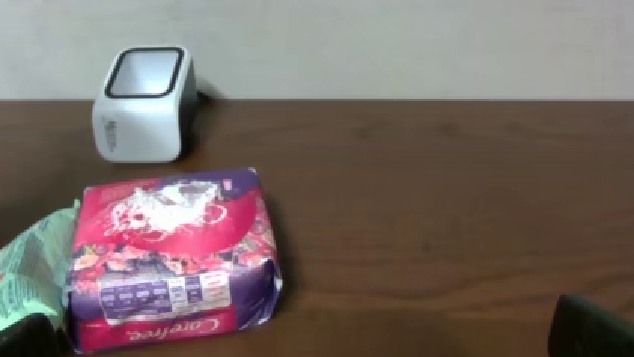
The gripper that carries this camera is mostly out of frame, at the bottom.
Operator: Determine the left-right offset of the pink-and-purple packet from the fingertips.
(A) 6.9 cm to the left (B) 6.9 cm to the right
Robot: A
Operator: How far in the gripper's pointing direction does the pink-and-purple packet lie beyond the fingertips?
(A) 15.9 cm (B) 10.3 cm
Robot: A
